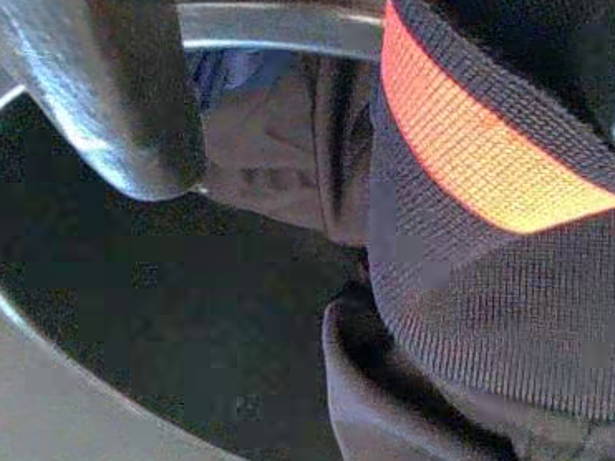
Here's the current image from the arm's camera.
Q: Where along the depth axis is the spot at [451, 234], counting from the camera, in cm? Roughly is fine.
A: 10 cm
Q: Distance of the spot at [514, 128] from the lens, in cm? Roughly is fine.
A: 8 cm
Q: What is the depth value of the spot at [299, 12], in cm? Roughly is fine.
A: 13 cm
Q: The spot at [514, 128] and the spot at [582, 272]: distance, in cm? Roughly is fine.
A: 3 cm
